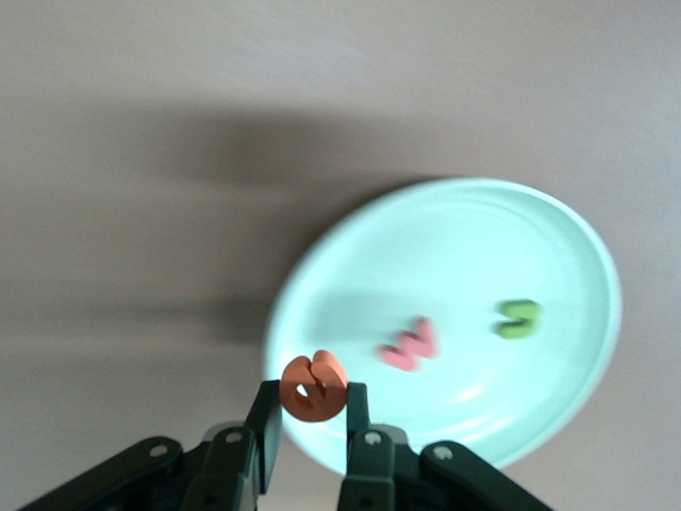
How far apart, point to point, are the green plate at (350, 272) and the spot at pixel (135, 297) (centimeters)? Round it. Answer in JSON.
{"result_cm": 12}
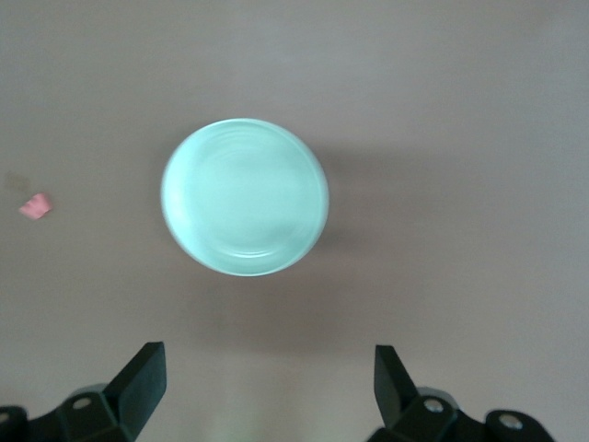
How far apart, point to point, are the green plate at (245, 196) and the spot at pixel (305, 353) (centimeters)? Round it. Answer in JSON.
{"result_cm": 25}
